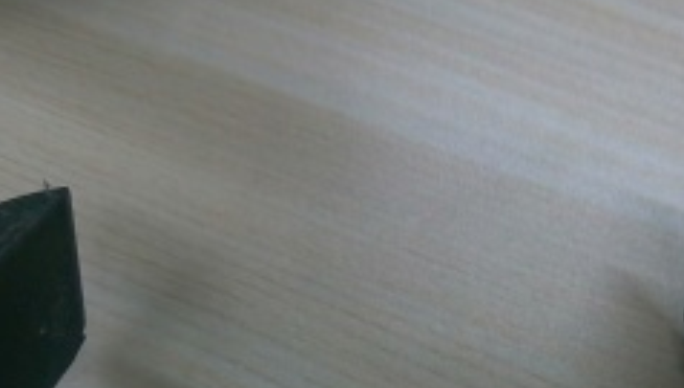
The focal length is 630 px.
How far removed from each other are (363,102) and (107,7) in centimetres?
6.0

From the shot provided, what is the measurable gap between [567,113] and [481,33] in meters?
0.024

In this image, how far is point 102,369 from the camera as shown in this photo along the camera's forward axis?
10.2 cm

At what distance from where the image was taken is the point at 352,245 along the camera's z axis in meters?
0.110

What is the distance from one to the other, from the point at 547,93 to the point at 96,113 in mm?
88

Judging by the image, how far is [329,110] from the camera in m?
0.120

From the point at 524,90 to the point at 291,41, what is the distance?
0.047 meters

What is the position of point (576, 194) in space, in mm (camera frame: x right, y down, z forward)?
(42, 0, 112)

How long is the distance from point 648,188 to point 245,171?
2.86 inches

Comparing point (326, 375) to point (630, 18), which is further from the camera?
point (630, 18)

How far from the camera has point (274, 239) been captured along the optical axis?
111 mm

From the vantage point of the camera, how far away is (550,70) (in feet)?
0.401

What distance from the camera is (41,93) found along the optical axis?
12.4cm

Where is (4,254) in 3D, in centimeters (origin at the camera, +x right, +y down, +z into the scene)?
(-3.6, 0.6, 6.5)

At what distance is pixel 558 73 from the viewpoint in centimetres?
12.2

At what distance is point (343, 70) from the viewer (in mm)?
124

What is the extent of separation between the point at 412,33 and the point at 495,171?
34mm

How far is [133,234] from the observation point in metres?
0.111

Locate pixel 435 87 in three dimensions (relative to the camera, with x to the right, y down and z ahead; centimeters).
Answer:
(1.8, -2.1, 12.2)

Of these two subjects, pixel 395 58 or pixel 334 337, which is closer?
pixel 334 337
